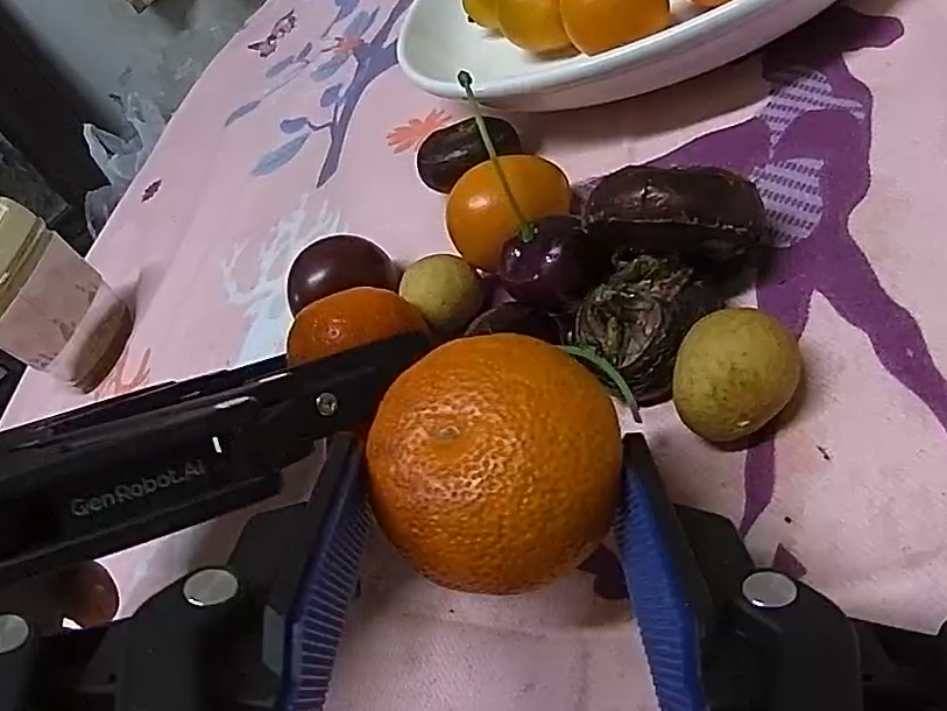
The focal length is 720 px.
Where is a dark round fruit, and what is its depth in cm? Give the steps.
Location: (333, 264)
Edge pixels: (286, 281), (388, 257)
Span in pixels = √((388 − 286)² + (281 − 257)²) = 105 px
True span ≈ 3.6 cm
Depth = focal length × true span / span in pixels = 720 × 3.6 / 105 = 24.7 cm
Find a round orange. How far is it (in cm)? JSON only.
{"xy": [612, 1], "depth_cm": 22.3}
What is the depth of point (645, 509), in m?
0.096
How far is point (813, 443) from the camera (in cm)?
13.1
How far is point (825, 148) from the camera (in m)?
0.174
